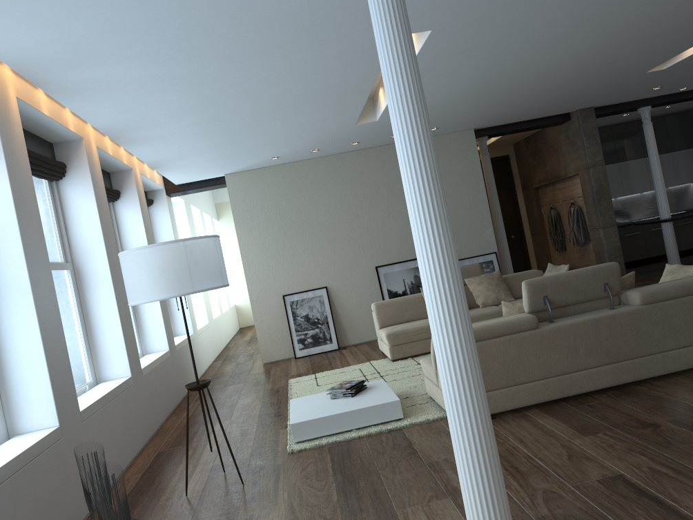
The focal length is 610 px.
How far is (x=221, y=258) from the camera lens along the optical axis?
4267 mm

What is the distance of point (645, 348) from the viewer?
4.63 meters

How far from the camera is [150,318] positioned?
303 inches

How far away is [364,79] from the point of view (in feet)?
18.9

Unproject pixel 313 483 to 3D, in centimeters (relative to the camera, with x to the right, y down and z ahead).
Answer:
(-22, 145, 397)

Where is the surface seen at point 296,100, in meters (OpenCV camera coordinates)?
(-0.49, -1.57, 6.02)

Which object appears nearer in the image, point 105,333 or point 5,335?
point 5,335

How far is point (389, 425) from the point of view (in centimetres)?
484

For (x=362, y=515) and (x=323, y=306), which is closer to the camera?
(x=362, y=515)

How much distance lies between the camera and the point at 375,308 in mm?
8075

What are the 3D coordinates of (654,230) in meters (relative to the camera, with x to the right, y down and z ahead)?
(6.27, -0.59, 12.47)

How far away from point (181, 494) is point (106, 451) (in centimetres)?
92

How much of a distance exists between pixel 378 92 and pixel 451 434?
5.44 meters

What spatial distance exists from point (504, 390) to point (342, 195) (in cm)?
560

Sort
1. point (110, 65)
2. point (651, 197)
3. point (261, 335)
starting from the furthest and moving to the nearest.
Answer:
point (651, 197) > point (261, 335) > point (110, 65)

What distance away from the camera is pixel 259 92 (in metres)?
5.52

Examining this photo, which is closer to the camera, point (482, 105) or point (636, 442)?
point (636, 442)

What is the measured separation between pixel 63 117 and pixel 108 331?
2013 millimetres

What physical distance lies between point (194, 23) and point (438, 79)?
125 inches

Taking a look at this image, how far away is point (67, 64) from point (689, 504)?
4.33m

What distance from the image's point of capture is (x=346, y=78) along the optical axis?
561 centimetres

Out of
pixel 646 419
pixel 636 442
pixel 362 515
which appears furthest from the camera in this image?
pixel 646 419

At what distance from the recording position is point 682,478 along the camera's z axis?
9.96 ft
